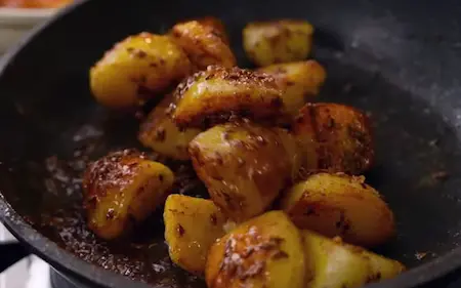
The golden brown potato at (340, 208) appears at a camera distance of 47.0 cm.
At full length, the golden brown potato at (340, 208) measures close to 4.6 cm.
